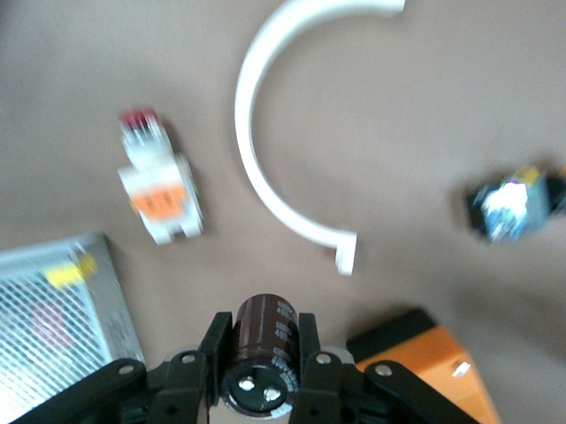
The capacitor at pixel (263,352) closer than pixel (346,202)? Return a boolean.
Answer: True
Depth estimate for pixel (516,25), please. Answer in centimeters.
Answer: 21.9
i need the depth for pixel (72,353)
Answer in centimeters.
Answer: 22.6
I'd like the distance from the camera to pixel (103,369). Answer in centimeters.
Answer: 11.0
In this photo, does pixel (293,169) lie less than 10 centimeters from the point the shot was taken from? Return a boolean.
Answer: False
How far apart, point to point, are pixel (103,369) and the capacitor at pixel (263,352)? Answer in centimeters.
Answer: 5.4
